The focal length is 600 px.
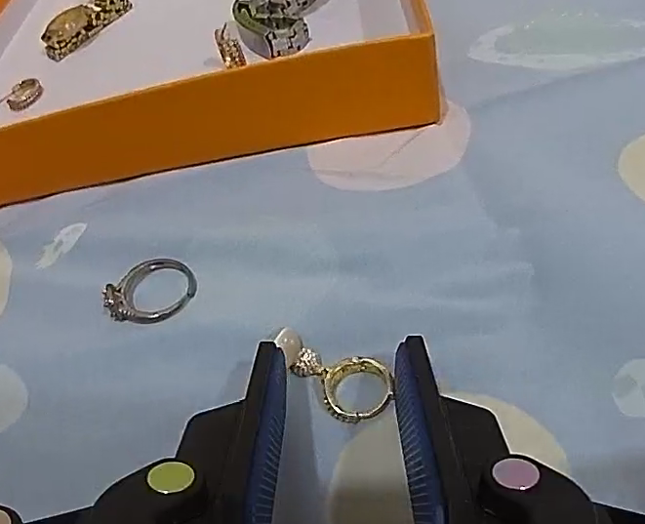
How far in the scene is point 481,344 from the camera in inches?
5.14

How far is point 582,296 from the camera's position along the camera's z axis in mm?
131

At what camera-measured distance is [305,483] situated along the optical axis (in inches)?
4.75

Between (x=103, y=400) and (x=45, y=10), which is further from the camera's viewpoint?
(x=45, y=10)

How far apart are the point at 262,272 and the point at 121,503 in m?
0.089

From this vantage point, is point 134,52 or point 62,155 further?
point 134,52

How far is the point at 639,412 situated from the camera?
11.2 centimetres

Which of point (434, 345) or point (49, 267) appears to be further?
point (49, 267)

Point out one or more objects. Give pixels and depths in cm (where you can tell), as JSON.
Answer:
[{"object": "stone", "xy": [150, 293], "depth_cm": 15.8}, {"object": "gold wristwatch", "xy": [82, 23], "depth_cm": 24.9}, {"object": "silver wristwatch", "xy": [282, 10], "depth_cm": 22.1}, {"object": "small gold ring", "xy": [23, 92]}]

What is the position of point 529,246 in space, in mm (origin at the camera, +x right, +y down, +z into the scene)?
(51, -3, 142)

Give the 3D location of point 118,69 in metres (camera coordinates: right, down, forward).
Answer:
(-0.086, -0.079, 0.235)

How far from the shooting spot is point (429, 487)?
0.250ft

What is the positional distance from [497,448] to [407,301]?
0.062 metres

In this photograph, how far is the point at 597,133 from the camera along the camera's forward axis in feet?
0.522

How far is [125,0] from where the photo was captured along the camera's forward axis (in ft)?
0.870

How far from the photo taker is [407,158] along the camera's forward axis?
16.9cm

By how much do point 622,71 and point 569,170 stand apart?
50 millimetres

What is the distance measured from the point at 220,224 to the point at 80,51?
149mm
